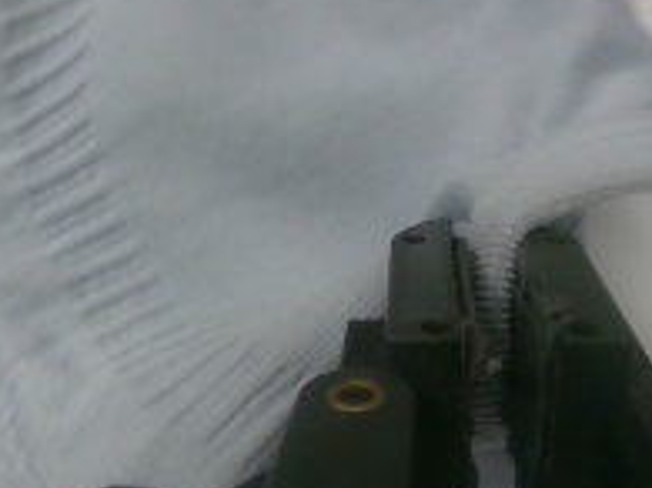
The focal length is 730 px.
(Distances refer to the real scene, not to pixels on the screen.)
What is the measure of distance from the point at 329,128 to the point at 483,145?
4.2cm

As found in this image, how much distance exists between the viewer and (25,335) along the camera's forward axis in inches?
7.33

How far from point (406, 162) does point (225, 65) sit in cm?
6.4

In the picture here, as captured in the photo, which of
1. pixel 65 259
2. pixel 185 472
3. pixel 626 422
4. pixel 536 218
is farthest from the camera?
pixel 65 259

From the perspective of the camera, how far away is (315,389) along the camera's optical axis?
0.078 metres

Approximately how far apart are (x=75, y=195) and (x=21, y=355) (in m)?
0.044

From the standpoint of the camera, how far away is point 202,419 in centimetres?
16.3

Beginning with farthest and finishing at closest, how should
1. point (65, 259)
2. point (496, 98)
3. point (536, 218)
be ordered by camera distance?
1. point (65, 259)
2. point (496, 98)
3. point (536, 218)

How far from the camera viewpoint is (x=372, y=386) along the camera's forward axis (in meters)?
0.077

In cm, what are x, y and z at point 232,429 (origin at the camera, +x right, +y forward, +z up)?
(-1.9, 15.6, -3.9)

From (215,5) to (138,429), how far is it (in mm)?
120

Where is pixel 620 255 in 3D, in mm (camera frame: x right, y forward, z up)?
(75, 179, -3)

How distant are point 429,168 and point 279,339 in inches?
2.08

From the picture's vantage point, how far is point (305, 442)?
2.70 inches

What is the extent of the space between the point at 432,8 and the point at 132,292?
0.353 feet

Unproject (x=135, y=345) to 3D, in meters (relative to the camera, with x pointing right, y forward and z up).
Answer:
(-0.045, 0.179, -0.024)

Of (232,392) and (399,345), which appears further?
(232,392)

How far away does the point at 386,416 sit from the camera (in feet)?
0.233

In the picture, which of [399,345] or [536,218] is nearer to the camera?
[399,345]

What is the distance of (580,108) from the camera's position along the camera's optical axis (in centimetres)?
15.7

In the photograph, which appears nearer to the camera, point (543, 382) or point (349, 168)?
point (543, 382)

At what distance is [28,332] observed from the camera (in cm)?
18.6

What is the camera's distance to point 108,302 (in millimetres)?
187
